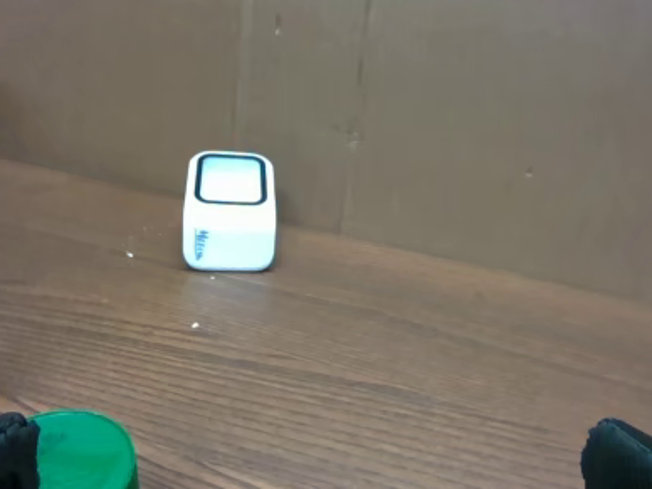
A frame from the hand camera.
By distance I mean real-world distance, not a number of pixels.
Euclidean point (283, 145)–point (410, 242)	18.8 centimetres
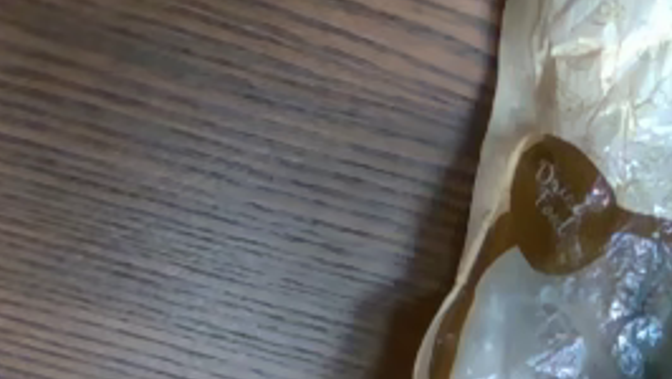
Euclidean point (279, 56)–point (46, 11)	4.4 centimetres
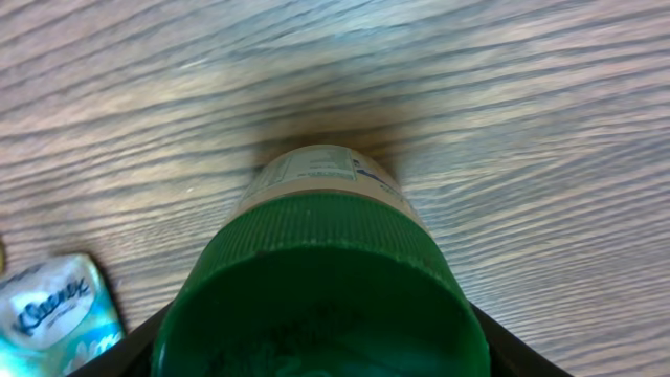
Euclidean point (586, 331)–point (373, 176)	14.0 centimetres
